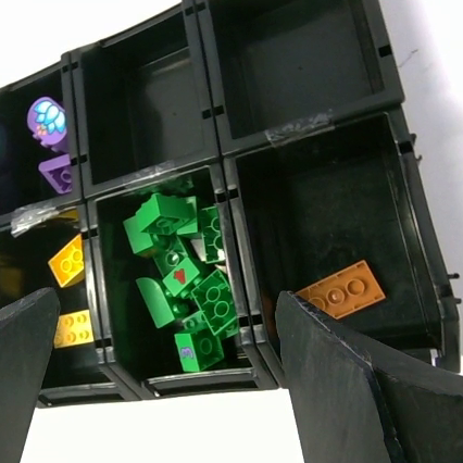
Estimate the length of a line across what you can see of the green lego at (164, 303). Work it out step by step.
Real span ≈ 3.9 cm
Opposite edges: (154, 279), (173, 321)
Span in the image = sqrt((173 - 154)^2 + (321 - 279)^2) = 46 px
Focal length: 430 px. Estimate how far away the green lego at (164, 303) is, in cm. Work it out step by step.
Distance from the camera = focal length * real span / span in the image = 430 * 3.9 / 46 = 36.5 cm
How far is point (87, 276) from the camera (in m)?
0.345
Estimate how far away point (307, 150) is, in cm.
30.5
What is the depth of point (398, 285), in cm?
31.8
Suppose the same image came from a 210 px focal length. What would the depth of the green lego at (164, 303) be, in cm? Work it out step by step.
Distance from the camera = focal length * real span / span in the image = 210 * 3.9 / 46 = 17.8 cm
